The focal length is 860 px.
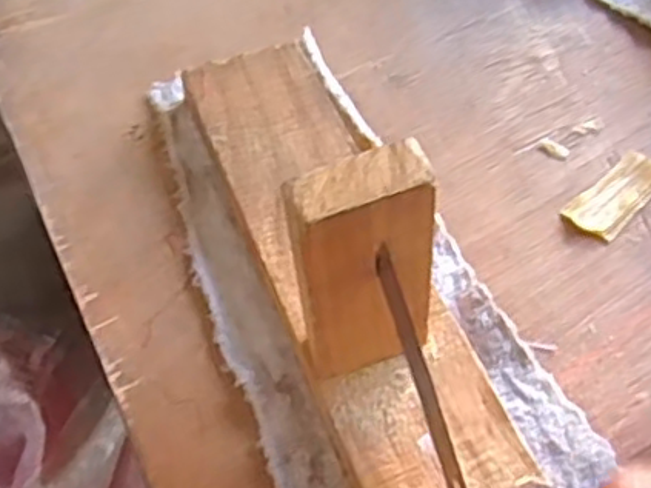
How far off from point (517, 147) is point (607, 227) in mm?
61

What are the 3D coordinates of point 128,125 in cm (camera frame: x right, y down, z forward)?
(-9.3, -5.7, 41.8)

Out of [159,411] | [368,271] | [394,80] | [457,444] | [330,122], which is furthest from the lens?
[394,80]

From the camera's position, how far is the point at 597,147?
410mm

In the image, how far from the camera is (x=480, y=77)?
43.7 centimetres

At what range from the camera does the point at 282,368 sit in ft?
1.128

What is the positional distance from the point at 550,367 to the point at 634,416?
3.7cm

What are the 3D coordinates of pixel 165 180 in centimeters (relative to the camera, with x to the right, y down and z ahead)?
(-7.2, -2.9, 39.7)

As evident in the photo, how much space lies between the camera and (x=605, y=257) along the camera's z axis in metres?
0.375

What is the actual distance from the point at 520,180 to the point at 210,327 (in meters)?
0.157

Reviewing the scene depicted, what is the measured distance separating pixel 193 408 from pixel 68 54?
0.210m

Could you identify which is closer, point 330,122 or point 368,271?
point 368,271

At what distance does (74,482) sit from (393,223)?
27.6cm

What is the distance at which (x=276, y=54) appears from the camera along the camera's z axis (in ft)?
1.357

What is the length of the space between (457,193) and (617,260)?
0.254 feet

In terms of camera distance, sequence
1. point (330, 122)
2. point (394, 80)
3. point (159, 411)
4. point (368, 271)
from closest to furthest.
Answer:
point (368, 271), point (159, 411), point (330, 122), point (394, 80)

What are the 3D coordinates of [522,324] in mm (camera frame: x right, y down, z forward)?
(82, 33, 356)

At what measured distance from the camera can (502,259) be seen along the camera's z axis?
375 mm

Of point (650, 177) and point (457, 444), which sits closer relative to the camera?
point (457, 444)

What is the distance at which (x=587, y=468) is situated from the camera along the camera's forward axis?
0.319 meters

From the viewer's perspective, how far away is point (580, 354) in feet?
1.144

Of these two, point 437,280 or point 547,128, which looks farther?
point 547,128

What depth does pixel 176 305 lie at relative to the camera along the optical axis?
36.5 cm
